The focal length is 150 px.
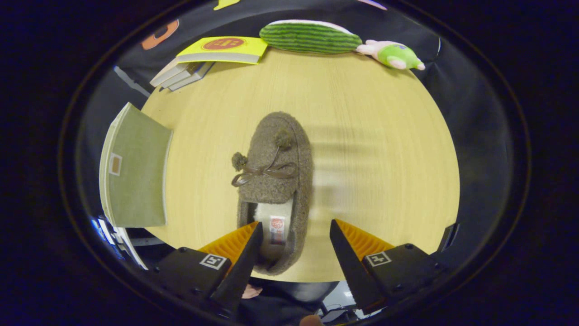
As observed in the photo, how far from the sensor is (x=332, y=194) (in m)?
0.219

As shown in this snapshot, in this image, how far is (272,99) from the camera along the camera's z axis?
262 mm

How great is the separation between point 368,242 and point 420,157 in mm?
232

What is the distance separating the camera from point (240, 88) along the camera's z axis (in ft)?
0.914

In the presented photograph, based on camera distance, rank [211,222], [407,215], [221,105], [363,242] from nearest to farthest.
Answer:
1. [363,242]
2. [407,215]
3. [211,222]
4. [221,105]

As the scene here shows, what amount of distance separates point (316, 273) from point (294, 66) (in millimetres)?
505

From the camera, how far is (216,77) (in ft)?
0.985

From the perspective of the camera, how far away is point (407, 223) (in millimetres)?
195

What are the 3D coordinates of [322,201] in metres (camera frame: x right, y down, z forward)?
(0.043, 0.057, 0.219)

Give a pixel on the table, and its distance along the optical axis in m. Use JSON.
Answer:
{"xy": [375, 136], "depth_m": 0.225}

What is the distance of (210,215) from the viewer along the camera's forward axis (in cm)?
23.6

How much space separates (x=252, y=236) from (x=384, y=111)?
307 mm

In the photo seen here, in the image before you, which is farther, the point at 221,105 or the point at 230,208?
the point at 221,105

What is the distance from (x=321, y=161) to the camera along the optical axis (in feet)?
0.751

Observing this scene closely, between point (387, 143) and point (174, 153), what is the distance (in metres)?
0.454

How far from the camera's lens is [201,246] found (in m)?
0.228

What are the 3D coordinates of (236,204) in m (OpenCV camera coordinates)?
(-0.099, 0.071, 0.233)

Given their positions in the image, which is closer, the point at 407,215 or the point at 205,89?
the point at 407,215

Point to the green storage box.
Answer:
(135, 172)
